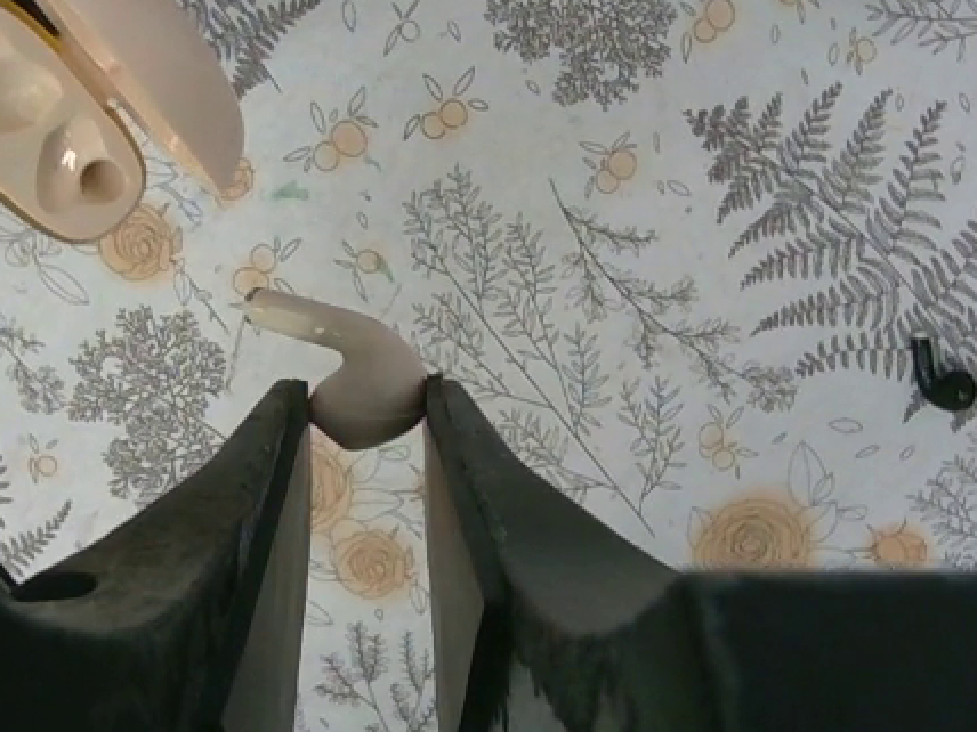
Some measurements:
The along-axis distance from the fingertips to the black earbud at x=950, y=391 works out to 11 cm.
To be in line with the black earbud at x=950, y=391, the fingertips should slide 20 cm to the right.
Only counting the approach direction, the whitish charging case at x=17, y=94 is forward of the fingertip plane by 4 cm.
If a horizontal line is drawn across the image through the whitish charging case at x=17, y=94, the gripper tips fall below it.
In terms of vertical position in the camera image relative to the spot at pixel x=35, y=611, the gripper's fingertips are further up.
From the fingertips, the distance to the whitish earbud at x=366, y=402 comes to 1 cm.
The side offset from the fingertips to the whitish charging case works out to 5 cm to the left.
